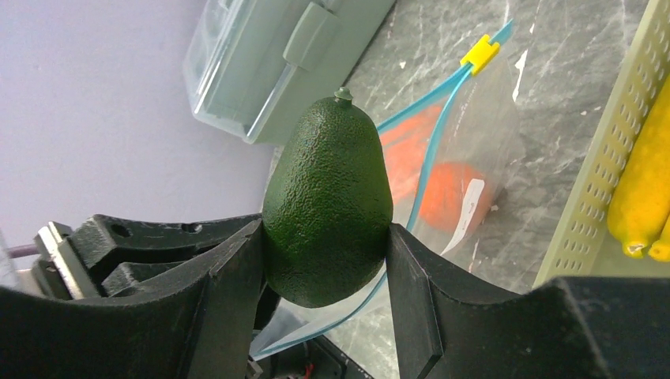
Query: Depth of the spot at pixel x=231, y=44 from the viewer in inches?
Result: The camera depth at the spot at pixel x=231, y=44 is 19.4 inches.
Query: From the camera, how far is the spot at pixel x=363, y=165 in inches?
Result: The estimated depth of the spot at pixel x=363, y=165 from the camera is 5.0 inches.
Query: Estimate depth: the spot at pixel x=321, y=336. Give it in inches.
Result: The range from the camera to the spot at pixel x=321, y=336 is 21.0 inches.
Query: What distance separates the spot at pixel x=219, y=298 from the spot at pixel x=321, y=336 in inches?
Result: The spot at pixel x=219, y=298 and the spot at pixel x=321, y=336 are 19.3 inches apart.
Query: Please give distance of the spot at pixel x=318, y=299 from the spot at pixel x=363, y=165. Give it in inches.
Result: A straight line from the spot at pixel x=318, y=299 to the spot at pixel x=363, y=165 would be 2.3 inches long.
